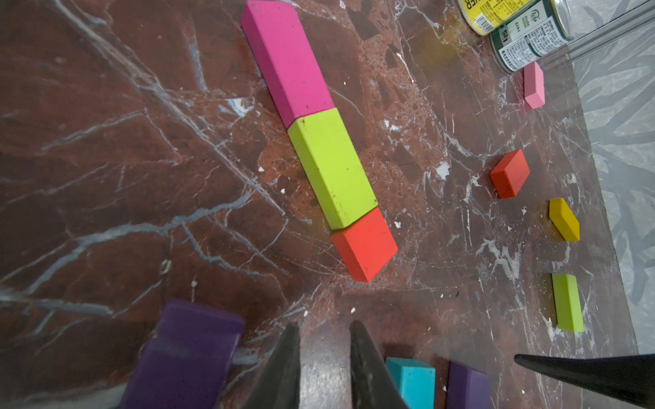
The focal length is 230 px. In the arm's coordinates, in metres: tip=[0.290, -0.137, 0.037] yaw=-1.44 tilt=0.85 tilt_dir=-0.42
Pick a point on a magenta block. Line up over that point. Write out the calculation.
Magenta block: at (271, 26)
Spot straight below the gripper: (299, 320)
Error right in the picture ~ -0.028 m
Error up in the picture ~ 0.139 m
Picture right, in the arm's axes = (cos(yaw), sin(yaw)) = (cos(-1.44), sin(-1.44)) = (0.130, -0.991)
Picture up, in the arm's axes = (-sin(yaw), cos(yaw)) = (0.991, 0.130)
Move = error right * picture right + error up * picture up = -0.028 * (0.130, -0.991) + 0.139 * (0.991, 0.130) = (0.134, 0.046) m
New position = tip + move = (0.290, -0.137) + (0.134, 0.046) = (0.424, -0.091) m
Length of the move = sqrt(0.134**2 + 0.046**2) = 0.142 m
Already lined up (within 0.02 m)? 0.142 >= 0.02, so no
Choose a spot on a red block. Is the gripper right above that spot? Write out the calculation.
Red block: at (365, 243)
Spot straight below the gripper: (299, 320)
Error right in the picture ~ 0.032 m
Error up in the picture ~ 0.036 m
Picture right, in the arm's axes = (cos(yaw), sin(yaw)) = (cos(-1.44), sin(-1.44)) = (0.130, -0.991)
Picture up, in the arm's axes = (-sin(yaw), cos(yaw)) = (0.991, 0.130)
Move = error right * picture right + error up * picture up = 0.032 * (0.130, -0.991) + 0.036 * (0.991, 0.130) = (0.040, -0.027) m
New position = tip + move = (0.290, -0.137) + (0.040, -0.027) = (0.330, -0.164) m
Length of the move = sqrt(0.040**2 + (-0.027)**2) = 0.048 m
Lined up (within 0.02 m)? 0.048 >= 0.02, so no
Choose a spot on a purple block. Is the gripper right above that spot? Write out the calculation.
Purple block: at (178, 377)
Spot straight below the gripper: (299, 320)
Error right in the picture ~ -0.052 m
Error up in the picture ~ -0.009 m
Picture right, in the arm's axes = (cos(yaw), sin(yaw)) = (cos(-1.44), sin(-1.44)) = (0.130, -0.991)
Picture up, in the arm's axes = (-sin(yaw), cos(yaw)) = (0.991, 0.130)
Move = error right * picture right + error up * picture up = -0.052 * (0.130, -0.991) + (-0.009) * (0.991, 0.130) = (-0.016, 0.050) m
New position = tip + move = (0.290, -0.137) + (-0.016, 0.050) = (0.274, -0.087) m
Length of the move = sqrt((-0.016)**2 + 0.050**2) = 0.052 m
Lined up (within 0.02 m)? 0.052 >= 0.02, so no
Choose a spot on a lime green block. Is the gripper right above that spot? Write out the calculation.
Lime green block: at (317, 132)
Spot straight below the gripper: (299, 320)
Error right in the picture ~ 0.001 m
Error up in the picture ~ 0.091 m
Picture right, in the arm's axes = (cos(yaw), sin(yaw)) = (cos(-1.44), sin(-1.44)) = (0.130, -0.991)
Picture up, in the arm's axes = (-sin(yaw), cos(yaw)) = (0.991, 0.130)
Move = error right * picture right + error up * picture up = 0.001 * (0.130, -0.991) + 0.091 * (0.991, 0.130) = (0.090, 0.011) m
New position = tip + move = (0.290, -0.137) + (0.090, 0.011) = (0.380, -0.126) m
Length of the move = sqrt(0.090**2 + 0.011**2) = 0.091 m
Lined up (within 0.02 m)? 0.091 >= 0.02, so no
